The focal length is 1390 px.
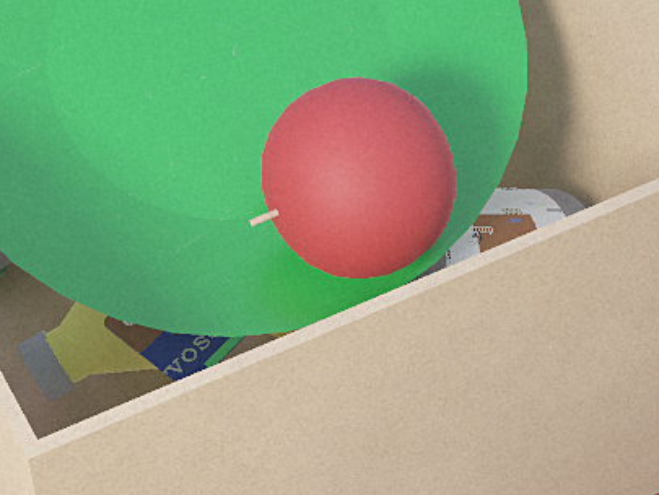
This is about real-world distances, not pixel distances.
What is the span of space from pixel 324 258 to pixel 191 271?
61 millimetres

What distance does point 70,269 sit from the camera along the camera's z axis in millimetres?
508

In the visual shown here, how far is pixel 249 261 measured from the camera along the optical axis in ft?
1.719

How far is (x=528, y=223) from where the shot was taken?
578 millimetres

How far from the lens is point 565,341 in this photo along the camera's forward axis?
19.11 inches

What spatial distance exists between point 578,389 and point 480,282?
0.351 ft

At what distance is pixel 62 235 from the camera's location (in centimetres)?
51.6

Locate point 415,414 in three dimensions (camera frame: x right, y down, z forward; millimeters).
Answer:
(29, 56, 464)

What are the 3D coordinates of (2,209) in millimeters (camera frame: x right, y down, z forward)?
(-121, -14, 514)

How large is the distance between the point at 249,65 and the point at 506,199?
0.397ft

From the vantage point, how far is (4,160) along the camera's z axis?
0.524 m

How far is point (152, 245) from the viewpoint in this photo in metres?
0.523

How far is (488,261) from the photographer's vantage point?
1.396 ft
